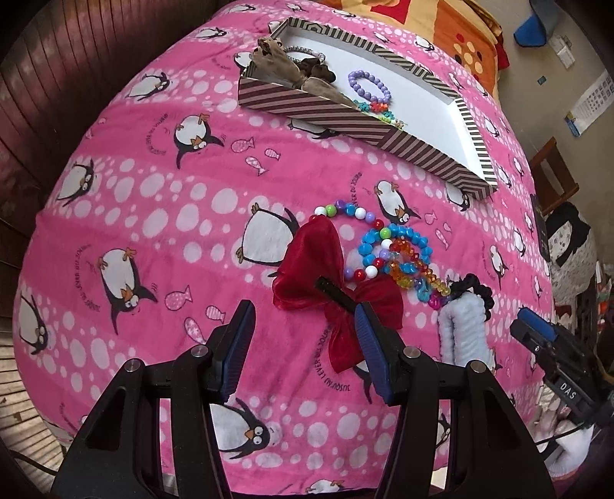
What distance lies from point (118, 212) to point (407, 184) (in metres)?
0.27

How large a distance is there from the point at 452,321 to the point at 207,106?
301 millimetres

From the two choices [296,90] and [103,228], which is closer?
[103,228]

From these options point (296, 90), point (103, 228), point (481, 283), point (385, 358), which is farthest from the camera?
point (481, 283)

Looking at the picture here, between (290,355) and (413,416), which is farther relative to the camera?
(290,355)

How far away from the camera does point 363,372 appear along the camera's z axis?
0.518ft

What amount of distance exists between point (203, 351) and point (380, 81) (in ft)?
1.20

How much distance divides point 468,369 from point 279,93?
22.9cm

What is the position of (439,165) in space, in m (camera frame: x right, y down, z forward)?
(0.152, -0.096, 0.220)

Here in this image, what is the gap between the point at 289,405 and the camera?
13.8 centimetres

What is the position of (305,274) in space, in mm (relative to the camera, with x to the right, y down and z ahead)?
(1, 13, 138)

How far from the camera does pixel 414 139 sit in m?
0.20

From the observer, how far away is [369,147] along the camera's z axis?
0.22m

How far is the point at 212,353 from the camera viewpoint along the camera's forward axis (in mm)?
75

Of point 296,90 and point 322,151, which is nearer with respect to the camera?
point 296,90

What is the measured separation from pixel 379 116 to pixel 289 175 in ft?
0.45

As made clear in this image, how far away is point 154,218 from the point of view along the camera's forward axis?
0.15 meters

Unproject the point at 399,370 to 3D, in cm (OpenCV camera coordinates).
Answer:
(3.3, 4.2, 7.0)

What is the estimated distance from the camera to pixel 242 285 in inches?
6.06

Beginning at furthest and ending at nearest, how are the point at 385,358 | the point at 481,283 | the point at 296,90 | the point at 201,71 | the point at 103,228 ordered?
the point at 481,283, the point at 201,71, the point at 296,90, the point at 103,228, the point at 385,358

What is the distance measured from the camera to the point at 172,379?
0.198 ft

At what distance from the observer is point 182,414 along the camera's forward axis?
0.157 feet

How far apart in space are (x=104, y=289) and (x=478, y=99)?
726 millimetres
